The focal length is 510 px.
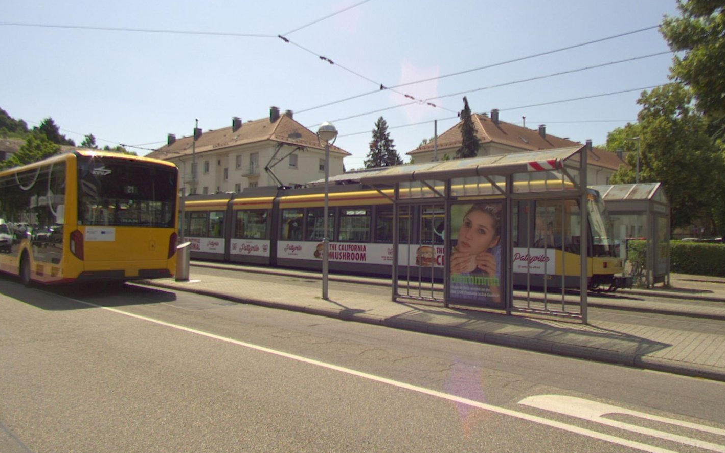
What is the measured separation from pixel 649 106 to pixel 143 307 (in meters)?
44.0

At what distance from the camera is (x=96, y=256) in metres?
11.7

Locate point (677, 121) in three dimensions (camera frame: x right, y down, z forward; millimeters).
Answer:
(26485, -8563, 41816)

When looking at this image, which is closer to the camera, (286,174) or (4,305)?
(4,305)

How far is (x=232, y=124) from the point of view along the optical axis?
61238mm

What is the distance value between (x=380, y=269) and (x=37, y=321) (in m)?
9.95

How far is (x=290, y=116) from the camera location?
57.9 m

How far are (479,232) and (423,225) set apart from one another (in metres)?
1.38

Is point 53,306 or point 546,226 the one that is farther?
point 53,306

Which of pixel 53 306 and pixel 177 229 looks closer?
pixel 53 306

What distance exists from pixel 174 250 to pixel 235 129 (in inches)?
2000

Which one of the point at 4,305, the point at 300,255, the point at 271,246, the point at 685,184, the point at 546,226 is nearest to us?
the point at 546,226

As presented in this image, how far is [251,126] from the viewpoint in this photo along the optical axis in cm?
6002

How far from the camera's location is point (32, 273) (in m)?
13.0

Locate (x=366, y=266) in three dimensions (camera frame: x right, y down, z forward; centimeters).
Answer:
(13, 132, 1723)

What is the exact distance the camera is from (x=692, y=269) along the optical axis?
22065 mm

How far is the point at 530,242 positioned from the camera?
27.7ft

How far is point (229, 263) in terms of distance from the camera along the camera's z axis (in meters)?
23.3

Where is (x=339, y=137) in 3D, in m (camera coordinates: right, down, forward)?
(-0.51, -1.92, 11.31)

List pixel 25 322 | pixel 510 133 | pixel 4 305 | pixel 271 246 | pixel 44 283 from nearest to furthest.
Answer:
pixel 25 322 < pixel 4 305 < pixel 44 283 < pixel 271 246 < pixel 510 133

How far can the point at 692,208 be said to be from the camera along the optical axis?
35520 millimetres

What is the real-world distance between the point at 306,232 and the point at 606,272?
425 inches

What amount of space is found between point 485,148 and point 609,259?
3640 centimetres
